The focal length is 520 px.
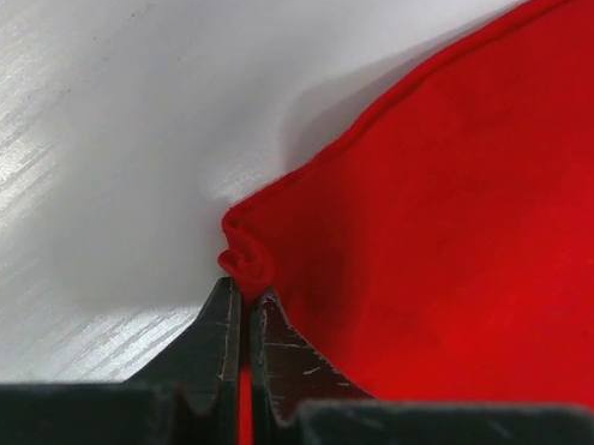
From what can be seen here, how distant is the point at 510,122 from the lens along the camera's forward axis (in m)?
0.159

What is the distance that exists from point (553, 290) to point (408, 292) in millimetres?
57

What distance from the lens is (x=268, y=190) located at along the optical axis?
14.3cm

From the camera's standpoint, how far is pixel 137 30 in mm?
118

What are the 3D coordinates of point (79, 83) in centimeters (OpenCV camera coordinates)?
(-5.1, -3.3, 11.8)

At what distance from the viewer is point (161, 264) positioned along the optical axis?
0.140 metres

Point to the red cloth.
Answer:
(543, 216)

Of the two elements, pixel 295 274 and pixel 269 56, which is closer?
pixel 269 56

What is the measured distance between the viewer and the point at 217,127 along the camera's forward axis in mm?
133

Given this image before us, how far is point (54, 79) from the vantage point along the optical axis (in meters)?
0.116

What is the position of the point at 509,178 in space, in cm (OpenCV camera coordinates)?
(6.4, -1.3, 16.5)

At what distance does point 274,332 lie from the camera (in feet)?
0.335

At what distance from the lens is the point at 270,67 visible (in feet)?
0.434

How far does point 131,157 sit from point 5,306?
52 millimetres

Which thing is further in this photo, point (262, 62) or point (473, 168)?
point (473, 168)

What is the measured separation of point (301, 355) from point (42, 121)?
8.2cm

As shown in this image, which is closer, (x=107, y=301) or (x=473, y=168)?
(x=107, y=301)
